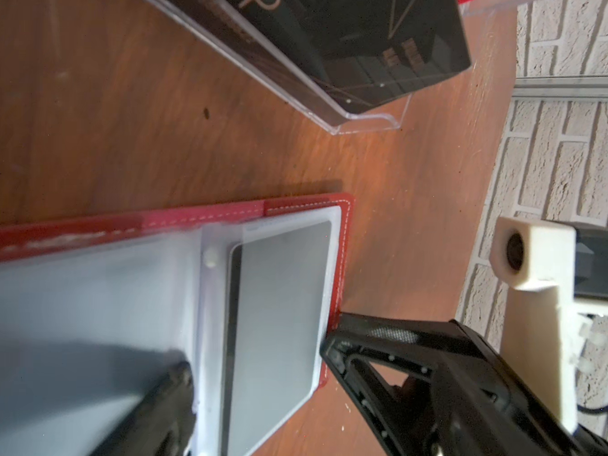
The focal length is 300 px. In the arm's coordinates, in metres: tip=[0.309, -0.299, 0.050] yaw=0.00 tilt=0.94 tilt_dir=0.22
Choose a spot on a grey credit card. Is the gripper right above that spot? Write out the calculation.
Grey credit card: at (278, 317)
Where the gripper would land: (242, 332)
Offset right in the picture ≈ 0.018 m
Offset up in the picture ≈ -0.004 m
Picture right, in the arm's axes = (cos(yaw), sin(yaw)) = (cos(0.00), sin(0.00)) = (1.000, 0.000)
Picture up, in the arm's axes = (-sin(yaw), cos(yaw)) = (0.000, 1.000)
Move = offset right × picture right + offset up × picture up = 0.018 × (1.000, 0.000) + (-0.004) × (0.000, 1.000) = (0.018, -0.004) m
New position = tip + move = (0.309, -0.299) + (0.018, -0.004) = (0.327, -0.303) m
Distance to move = √(0.018² + (-0.004)²) = 0.018 m
Lined up (within 0.02 m)? 0.018 < 0.02, so yes
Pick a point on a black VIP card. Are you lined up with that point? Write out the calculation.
Black VIP card: at (311, 12)
Where the gripper would land: (242, 332)
Offset right in the picture ≈ 0.007 m
Offset up in the picture ≈ 0.096 m
Picture right, in the arm's axes = (cos(yaw), sin(yaw)) = (cos(0.00), sin(0.00)) = (1.000, 0.000)
Picture up, in the arm's axes = (-sin(yaw), cos(yaw)) = (0.000, 1.000)
Move = offset right × picture right + offset up × picture up = 0.007 × (1.000, 0.000) + 0.096 × (0.000, 1.000) = (0.007, 0.096) m
New position = tip + move = (0.309, -0.299) + (0.007, 0.096) = (0.316, -0.203) m
Distance to move = √(0.007² + 0.096²) = 0.096 m
Lined up (within 0.02 m)? 0.096 ≥ 0.02, so no
